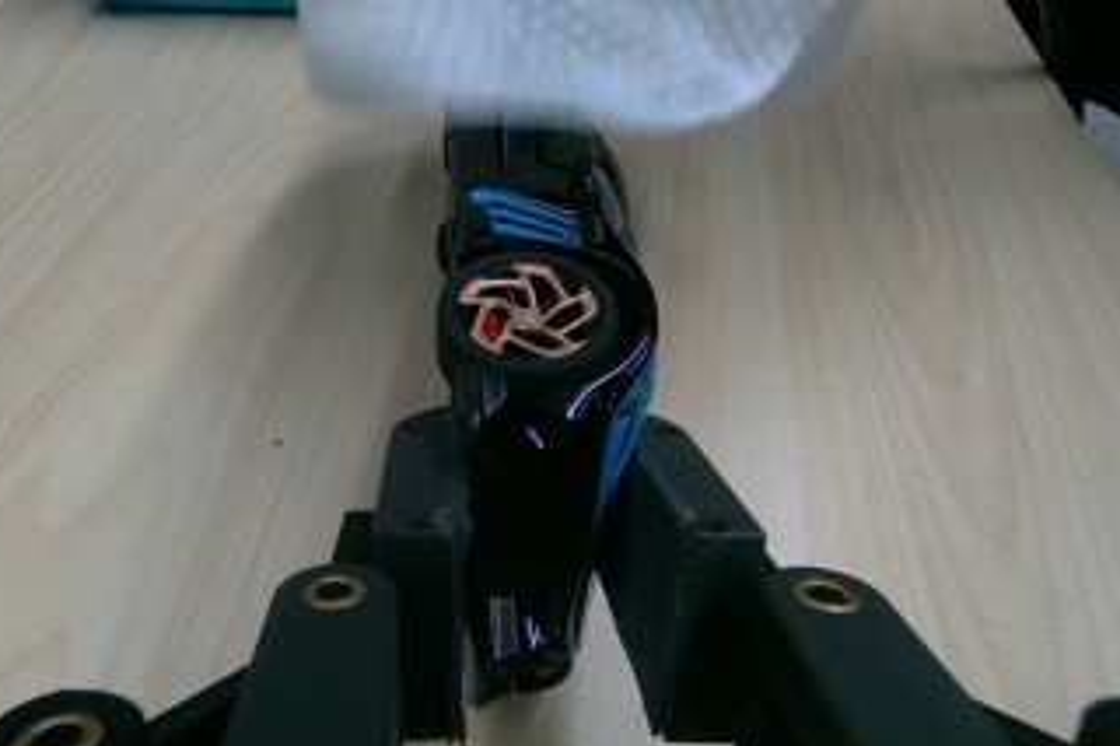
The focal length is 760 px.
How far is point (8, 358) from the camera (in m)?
0.171
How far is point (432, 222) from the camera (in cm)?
20.7
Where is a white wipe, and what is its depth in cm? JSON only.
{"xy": [652, 64], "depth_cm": 12.8}
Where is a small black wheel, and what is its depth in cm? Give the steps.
Location: (530, 309)
Edges: (439, 316), (617, 316)
Size in the image = 617 - 439 = 178 px
True size ~ 1.8 cm
Distance = focal length * true size / size in the image = 760 * 1.8 / 178 = 7.7 cm
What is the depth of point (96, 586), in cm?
13.7
